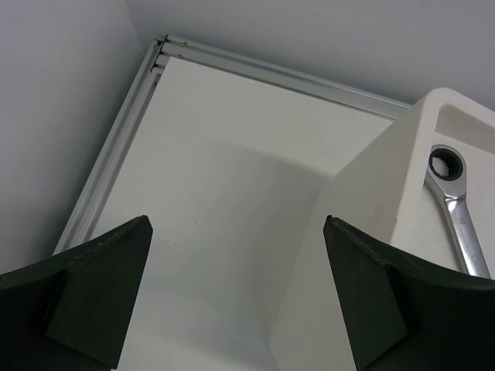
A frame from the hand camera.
Prompt: To grab the silver wrench, do I steer left or right?
Response: Right

Prompt: How far ahead of the fingertips, along the approach axis, is the silver wrench?
Response: 7.0 centimetres

